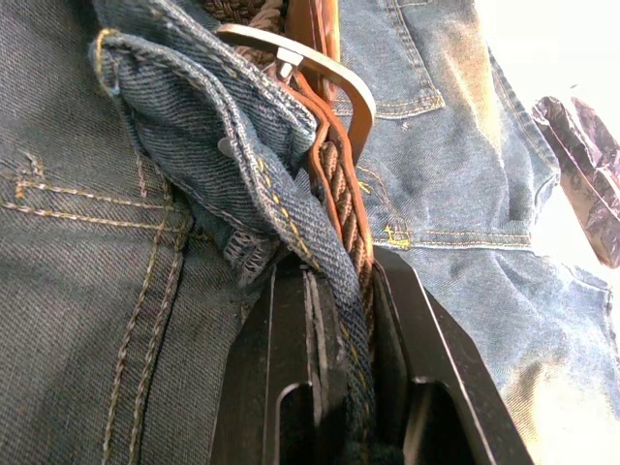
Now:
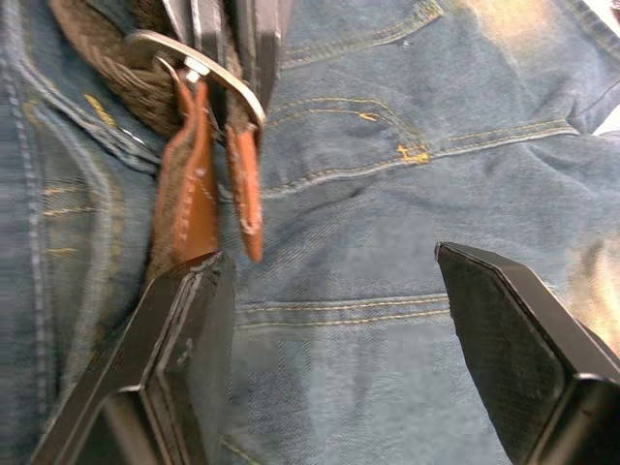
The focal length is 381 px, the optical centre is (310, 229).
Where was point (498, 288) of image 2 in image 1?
on the gripper
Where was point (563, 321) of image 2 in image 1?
on the gripper
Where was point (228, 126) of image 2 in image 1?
moved
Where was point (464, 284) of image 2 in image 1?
on the gripper
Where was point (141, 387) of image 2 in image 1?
on the gripper
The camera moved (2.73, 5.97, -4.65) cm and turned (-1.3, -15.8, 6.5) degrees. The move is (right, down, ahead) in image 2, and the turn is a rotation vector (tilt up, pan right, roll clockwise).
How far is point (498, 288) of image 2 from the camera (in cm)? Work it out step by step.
Match in image 1: it moves with the camera, so can't triangulate
Depth by eye ≈ 7.3 cm
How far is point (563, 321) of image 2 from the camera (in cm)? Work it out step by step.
Match in image 1: it moves with the camera, so can't triangulate
Depth by eye ≈ 6.4 cm
